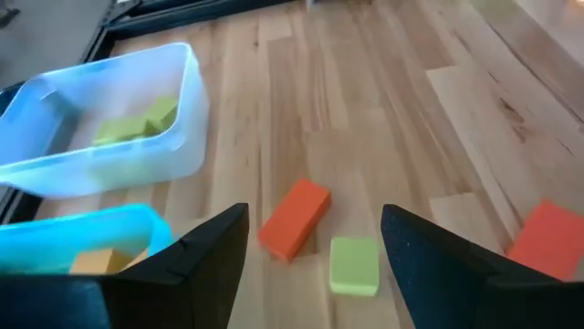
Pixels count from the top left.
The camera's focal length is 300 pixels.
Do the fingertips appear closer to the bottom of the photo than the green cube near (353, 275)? No.
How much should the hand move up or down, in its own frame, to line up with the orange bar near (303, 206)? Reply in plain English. The up/down offset of the orange bar near (303, 206) from the tool axis, in the end effector's frame, is 5.2 centimetres down.
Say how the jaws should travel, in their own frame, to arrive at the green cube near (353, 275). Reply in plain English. The fingertips will meet the green cube near (353, 275) after a gripper-frame move of 2.6 centimetres to the right, 6.9 centimetres down and 5.1 centimetres forward.
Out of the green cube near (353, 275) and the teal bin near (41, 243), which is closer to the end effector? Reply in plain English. Of the green cube near (353, 275) and the teal bin, the manipulator's fingertips sit nearer to the green cube.
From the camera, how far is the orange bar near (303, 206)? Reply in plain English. The camera is separated from the orange bar near (303, 206) by 22.9 centimetres.
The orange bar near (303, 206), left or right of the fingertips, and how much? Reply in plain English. Measured sideways from the fingers, the position of the orange bar near (303, 206) is 0.3 centimetres to the left.
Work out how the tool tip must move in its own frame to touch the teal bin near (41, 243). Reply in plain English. The hand-frame displacement from the fingertips to the teal bin near (41, 243) is 20.2 centimetres to the left, 7.5 centimetres down and 9.1 centimetres forward.
